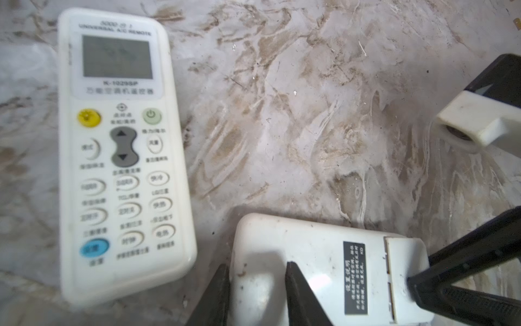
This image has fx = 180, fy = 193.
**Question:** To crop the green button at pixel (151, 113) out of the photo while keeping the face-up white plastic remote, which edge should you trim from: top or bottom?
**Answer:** top

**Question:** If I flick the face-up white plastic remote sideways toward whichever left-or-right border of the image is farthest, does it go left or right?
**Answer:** right

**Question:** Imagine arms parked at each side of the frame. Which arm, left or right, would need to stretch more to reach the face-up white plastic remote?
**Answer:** right

